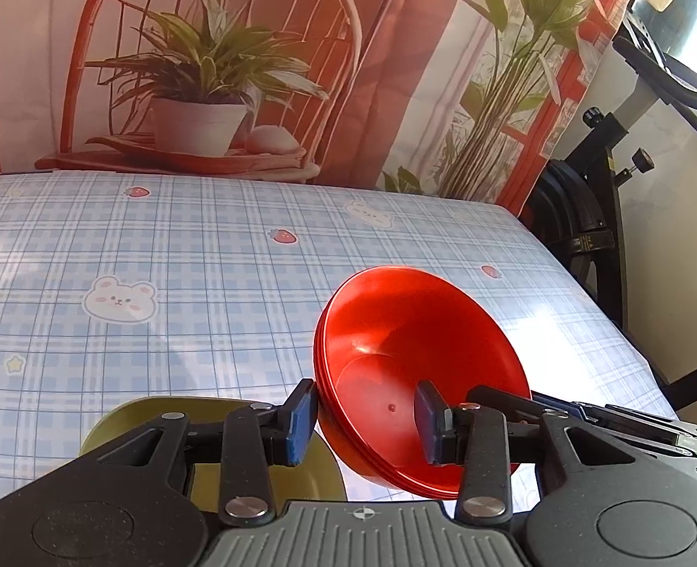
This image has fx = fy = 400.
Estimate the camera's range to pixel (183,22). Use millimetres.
413 millimetres
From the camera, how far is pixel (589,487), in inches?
2.3 inches
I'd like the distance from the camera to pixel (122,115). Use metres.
0.473 metres
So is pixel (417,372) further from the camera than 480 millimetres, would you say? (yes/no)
no
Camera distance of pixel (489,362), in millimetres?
196 millimetres
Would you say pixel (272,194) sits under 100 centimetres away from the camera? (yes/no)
yes
